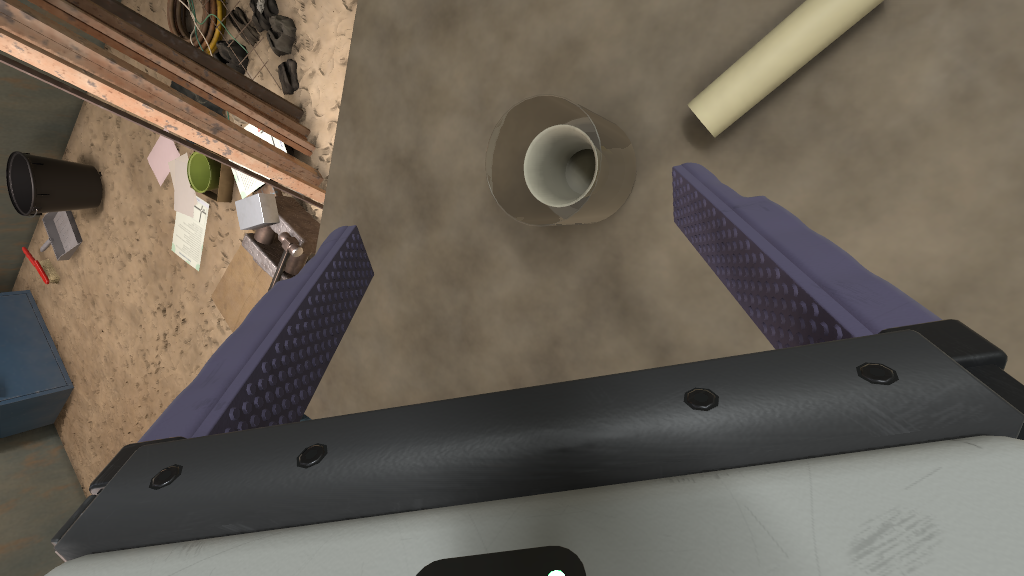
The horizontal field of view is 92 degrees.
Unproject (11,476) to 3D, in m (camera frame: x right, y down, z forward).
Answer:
(-2.783, 1.048, 2.765)

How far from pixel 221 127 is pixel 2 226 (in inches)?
90.82

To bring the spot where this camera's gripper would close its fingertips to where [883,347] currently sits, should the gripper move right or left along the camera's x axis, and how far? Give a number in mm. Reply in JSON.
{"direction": "right", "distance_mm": 53}

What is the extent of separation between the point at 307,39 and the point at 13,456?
3040 millimetres

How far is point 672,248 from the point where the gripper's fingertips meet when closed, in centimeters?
19.6

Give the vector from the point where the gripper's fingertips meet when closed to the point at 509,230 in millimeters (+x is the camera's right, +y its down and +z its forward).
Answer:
(-4, -23, 222)

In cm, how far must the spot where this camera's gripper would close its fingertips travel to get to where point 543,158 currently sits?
17.3

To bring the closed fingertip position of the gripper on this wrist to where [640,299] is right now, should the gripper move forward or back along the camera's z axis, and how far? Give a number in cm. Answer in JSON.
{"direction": "forward", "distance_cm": 17.4}

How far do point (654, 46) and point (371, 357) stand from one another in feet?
1.288

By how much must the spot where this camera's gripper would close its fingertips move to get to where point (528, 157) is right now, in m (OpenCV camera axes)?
(0.010, -0.065, 0.145)

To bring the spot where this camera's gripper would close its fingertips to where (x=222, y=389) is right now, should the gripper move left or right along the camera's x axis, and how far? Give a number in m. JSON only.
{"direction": "left", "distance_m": 0.069}

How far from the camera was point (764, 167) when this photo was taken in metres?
0.329

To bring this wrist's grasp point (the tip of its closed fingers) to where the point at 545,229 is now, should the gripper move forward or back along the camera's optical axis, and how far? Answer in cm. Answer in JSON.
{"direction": "forward", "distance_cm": 20.5}

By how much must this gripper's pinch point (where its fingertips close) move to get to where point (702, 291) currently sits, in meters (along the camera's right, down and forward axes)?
(0.136, 0.030, 0.152)

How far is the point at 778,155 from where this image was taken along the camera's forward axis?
32.5 centimetres

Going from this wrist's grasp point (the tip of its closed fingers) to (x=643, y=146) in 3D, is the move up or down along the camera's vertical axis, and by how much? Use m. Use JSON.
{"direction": "up", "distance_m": 0.077}

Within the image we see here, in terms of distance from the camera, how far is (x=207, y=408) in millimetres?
110

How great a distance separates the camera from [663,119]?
35.6 cm

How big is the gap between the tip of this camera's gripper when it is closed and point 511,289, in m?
0.230

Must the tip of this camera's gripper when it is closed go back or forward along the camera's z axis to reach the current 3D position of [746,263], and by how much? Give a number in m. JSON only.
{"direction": "back", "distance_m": 0.070}
